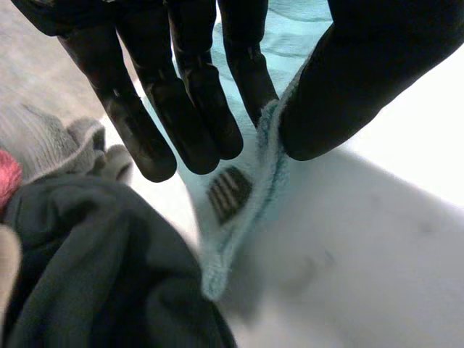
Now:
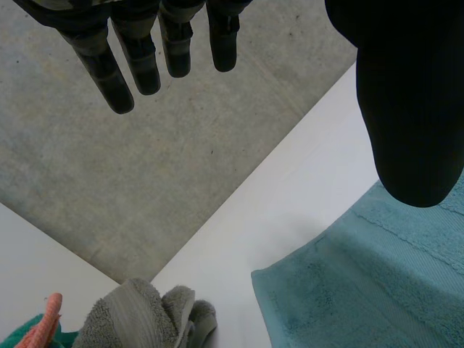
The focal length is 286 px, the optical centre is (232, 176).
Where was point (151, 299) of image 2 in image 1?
[48, 119]
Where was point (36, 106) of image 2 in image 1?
out of view
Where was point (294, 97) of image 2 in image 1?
out of view
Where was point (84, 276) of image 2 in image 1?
out of view
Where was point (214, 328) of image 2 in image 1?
[128, 163]
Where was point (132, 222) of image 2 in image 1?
[36, 86]
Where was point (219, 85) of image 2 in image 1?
out of view
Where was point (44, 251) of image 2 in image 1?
out of view
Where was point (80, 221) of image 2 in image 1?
out of view
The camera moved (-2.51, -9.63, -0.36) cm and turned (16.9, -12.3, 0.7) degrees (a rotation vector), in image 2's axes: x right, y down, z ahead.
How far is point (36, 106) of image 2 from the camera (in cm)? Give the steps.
Match in image 1: out of view, so can't triangulate
Depth by eye ≈ 54.2 cm
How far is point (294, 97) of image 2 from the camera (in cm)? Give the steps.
Match in image 1: out of view, so can't triangulate
Depth by eye ≈ 65.2 cm
